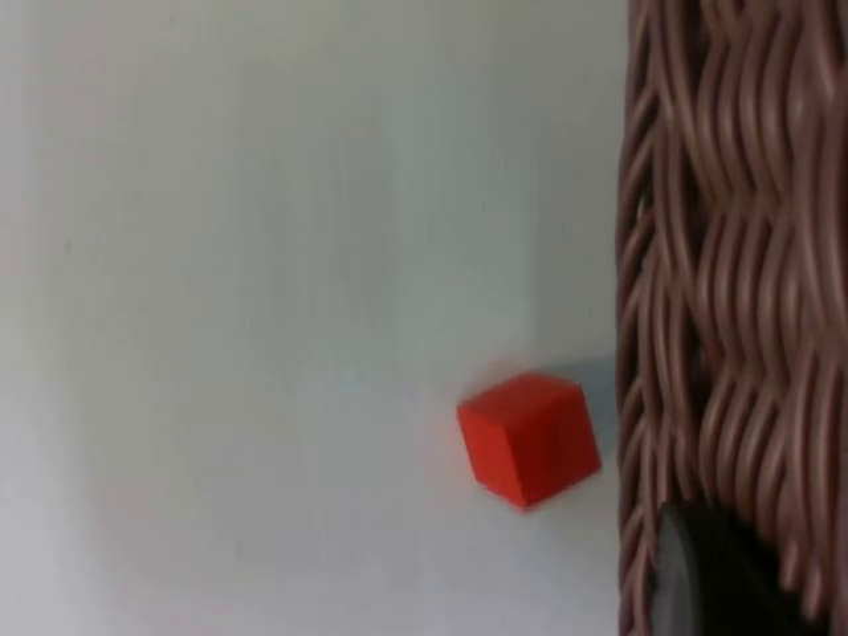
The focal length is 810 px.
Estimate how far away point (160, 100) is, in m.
0.207
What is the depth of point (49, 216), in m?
0.199
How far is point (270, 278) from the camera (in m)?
0.225
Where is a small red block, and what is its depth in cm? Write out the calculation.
Pixel: (530, 439)
Edge pixels: (469, 459), (589, 419)
Size in the image = sqrt((589 - 469)^2 + (459 - 419)^2) = 126 px
Physical size ≈ 3.9 cm
Distance from the camera = focal length * physical size / size in the image = 810 * 3.9 / 126 = 25.1 cm
